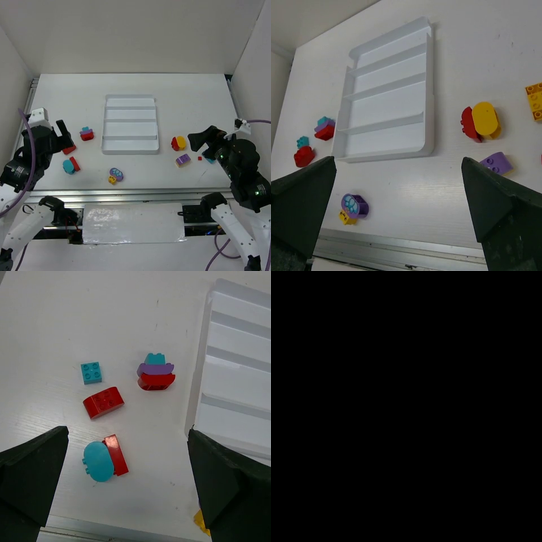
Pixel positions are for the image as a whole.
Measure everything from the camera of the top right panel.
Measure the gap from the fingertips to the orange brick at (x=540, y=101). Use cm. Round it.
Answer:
Around 31 centimeters
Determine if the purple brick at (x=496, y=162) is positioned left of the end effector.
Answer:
No
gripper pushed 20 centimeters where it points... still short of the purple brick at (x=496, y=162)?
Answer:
No
